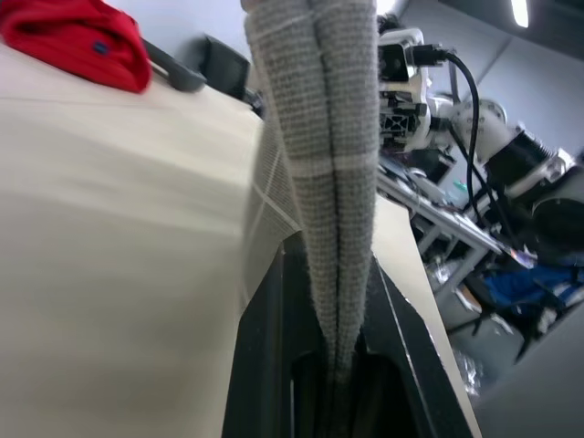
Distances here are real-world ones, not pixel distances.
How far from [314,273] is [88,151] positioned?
10.38 inches

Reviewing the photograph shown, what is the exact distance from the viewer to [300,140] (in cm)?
5.8

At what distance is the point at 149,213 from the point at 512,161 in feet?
1.154

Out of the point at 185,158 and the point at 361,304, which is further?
the point at 185,158

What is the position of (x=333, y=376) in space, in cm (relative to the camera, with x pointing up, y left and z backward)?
(-2.6, -0.8, -6.0)

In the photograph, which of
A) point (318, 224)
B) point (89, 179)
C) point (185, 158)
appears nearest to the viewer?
point (318, 224)

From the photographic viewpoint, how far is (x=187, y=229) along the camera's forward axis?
0.243 metres

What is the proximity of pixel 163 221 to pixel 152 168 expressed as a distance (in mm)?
80

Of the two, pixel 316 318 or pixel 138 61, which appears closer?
pixel 316 318

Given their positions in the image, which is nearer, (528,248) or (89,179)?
(89,179)

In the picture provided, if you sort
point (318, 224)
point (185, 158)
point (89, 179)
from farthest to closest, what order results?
point (185, 158), point (89, 179), point (318, 224)

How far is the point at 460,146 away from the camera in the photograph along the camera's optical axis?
0.393 metres

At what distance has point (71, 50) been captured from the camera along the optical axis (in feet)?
1.254

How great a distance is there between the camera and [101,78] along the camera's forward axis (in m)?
0.413

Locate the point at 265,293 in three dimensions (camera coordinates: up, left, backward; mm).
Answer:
(-14, 4, -68)

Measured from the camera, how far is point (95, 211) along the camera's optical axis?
20.9 centimetres

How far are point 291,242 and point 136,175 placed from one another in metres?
0.228

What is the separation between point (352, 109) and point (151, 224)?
196mm

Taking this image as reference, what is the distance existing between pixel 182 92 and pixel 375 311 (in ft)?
2.093

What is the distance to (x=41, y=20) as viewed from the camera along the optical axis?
0.376 metres

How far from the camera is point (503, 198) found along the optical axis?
0.390 m

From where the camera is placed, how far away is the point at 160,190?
27.1 cm

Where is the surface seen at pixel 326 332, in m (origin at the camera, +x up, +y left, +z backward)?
(-0.019, -0.006, -0.060)
